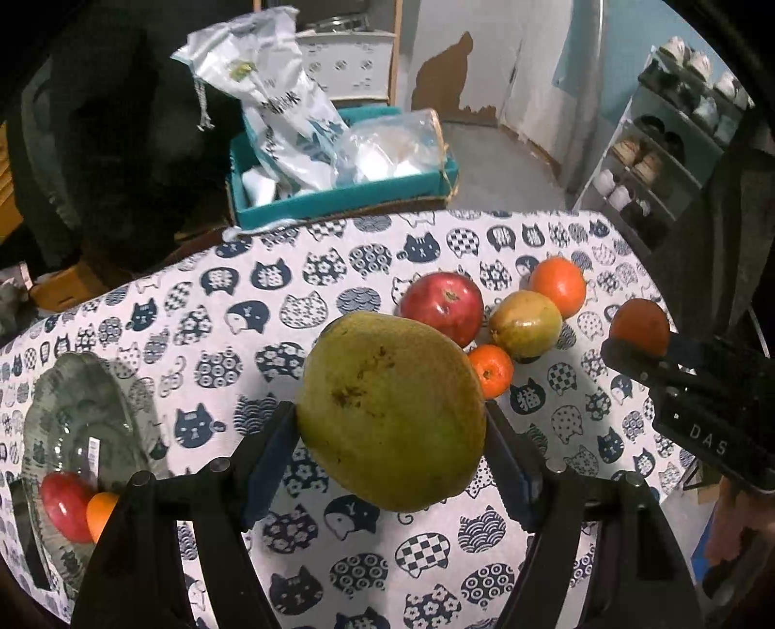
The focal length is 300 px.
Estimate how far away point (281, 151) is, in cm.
37.6
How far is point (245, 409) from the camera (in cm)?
20.0
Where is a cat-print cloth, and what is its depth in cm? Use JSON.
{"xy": [206, 343], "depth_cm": 21.5}
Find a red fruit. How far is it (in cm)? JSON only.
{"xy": [445, 302], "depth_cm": 21.5}
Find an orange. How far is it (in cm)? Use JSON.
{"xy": [555, 278], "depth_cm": 25.8}
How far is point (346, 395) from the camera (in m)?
0.09
